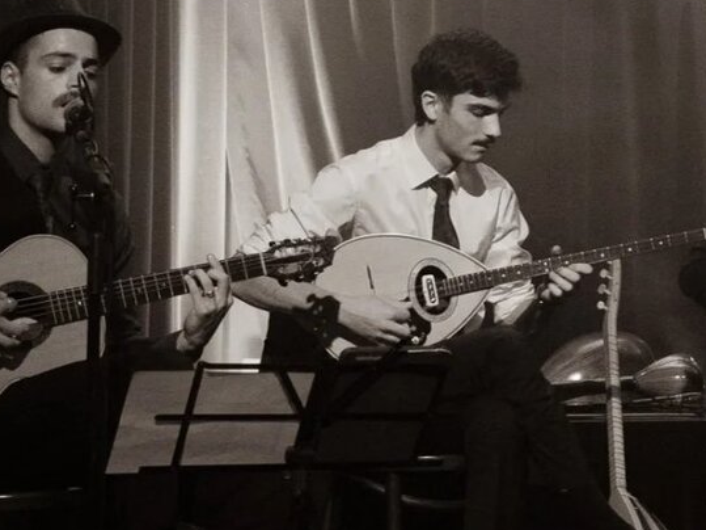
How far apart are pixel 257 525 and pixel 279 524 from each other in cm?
5

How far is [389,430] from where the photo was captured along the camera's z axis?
114 inches

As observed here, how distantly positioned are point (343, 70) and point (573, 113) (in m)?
0.80

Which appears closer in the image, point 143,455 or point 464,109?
point 143,455

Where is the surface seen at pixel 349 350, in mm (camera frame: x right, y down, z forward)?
(-8, 180, 2837)

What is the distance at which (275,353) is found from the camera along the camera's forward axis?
3.70 metres

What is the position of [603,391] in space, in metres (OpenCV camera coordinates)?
(0.76, 0.38, 4.03)

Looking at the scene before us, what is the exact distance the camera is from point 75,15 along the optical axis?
3.49 m

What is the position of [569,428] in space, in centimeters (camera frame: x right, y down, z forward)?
(54, 41, 334)

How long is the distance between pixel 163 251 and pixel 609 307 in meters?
1.45

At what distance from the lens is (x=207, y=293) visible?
125 inches

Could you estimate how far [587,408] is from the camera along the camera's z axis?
156 inches

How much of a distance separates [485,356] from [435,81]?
1.18m

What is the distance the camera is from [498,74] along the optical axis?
4205mm

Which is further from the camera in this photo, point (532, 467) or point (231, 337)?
point (231, 337)

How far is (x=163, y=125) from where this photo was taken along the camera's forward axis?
4296 mm

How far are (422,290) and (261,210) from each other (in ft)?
2.94

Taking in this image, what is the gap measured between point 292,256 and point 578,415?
1157 mm

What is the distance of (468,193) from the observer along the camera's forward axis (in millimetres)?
4087

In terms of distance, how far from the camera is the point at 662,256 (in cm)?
467

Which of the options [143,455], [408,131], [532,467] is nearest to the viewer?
[143,455]

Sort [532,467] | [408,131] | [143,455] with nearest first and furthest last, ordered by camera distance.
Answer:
[143,455]
[532,467]
[408,131]

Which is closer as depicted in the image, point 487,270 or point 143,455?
point 143,455
